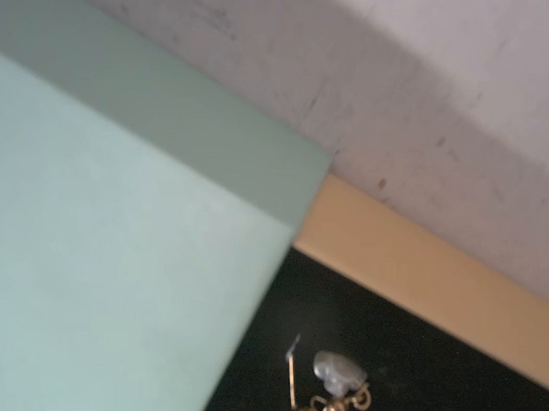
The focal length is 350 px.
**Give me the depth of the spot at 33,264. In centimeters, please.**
The spot at 33,264 appears at a camera distance of 6.2 cm.

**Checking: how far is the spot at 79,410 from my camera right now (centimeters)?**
From the viewpoint of this photo, the spot at 79,410 is 7.1 cm away.

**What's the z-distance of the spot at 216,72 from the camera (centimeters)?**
The spot at 216,72 sits 7.4 cm from the camera.

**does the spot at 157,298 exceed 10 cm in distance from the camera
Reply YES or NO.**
NO.

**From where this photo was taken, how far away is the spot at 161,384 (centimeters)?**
Looking through the camera, the spot at 161,384 is about 6.6 cm away.

